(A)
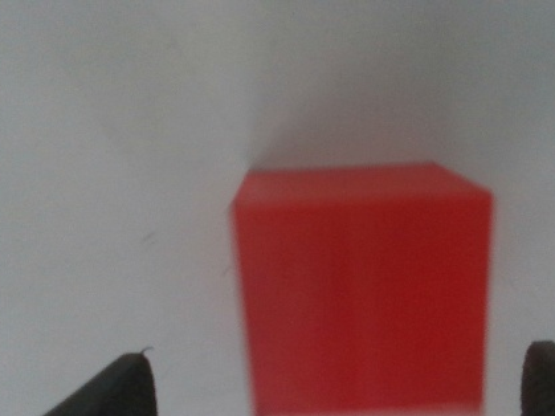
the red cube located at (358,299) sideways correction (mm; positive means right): +4
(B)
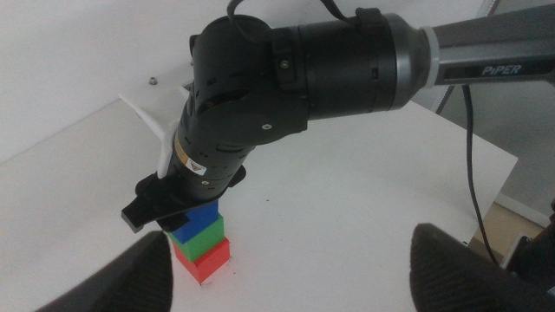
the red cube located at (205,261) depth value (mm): 469
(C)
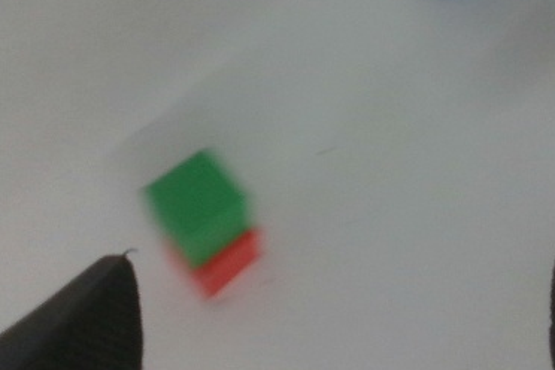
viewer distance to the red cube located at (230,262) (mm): 482
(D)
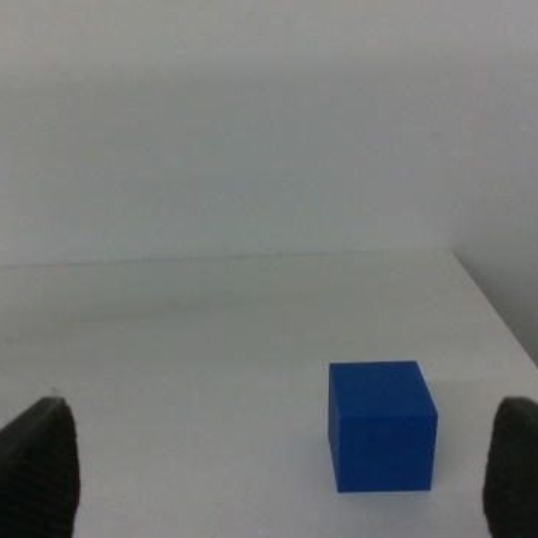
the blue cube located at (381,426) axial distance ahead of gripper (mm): 194
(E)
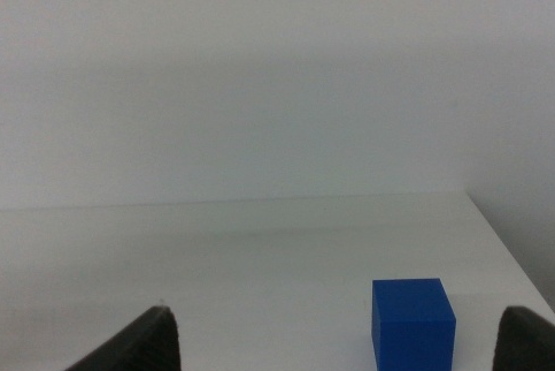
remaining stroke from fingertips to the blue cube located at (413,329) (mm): 193
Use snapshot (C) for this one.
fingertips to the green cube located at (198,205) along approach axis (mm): 281
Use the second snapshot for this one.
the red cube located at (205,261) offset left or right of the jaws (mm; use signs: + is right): -90
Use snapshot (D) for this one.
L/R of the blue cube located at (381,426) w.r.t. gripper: right
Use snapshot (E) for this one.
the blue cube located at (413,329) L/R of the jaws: right
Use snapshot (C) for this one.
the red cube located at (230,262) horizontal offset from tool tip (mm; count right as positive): -69
